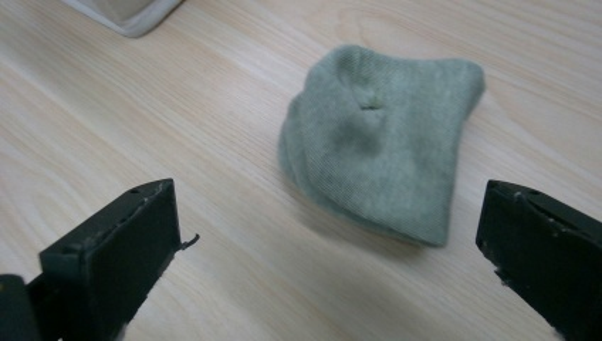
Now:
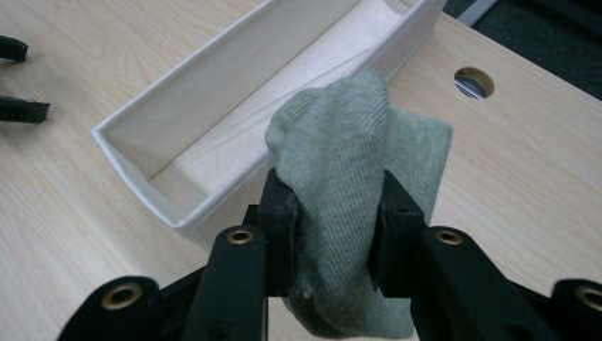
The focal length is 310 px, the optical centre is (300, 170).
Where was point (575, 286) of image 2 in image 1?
on the gripper
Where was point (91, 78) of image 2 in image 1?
out of view
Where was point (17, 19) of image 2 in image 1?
out of view
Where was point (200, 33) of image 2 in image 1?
out of view
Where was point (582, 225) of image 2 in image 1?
out of view
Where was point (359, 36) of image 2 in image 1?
out of view
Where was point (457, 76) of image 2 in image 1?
out of view
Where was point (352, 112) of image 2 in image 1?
moved
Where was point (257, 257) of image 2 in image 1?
on the gripper
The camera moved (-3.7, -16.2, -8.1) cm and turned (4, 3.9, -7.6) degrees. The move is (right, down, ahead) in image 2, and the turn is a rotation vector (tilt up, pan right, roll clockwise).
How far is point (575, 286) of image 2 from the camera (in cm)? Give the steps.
Match in image 1: it moves with the camera, so can't triangulate
Estimated depth ≈ 5.9 cm
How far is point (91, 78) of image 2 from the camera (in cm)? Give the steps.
Match in image 1: out of view, so can't triangulate
Estimated depth ≈ 35.4 cm
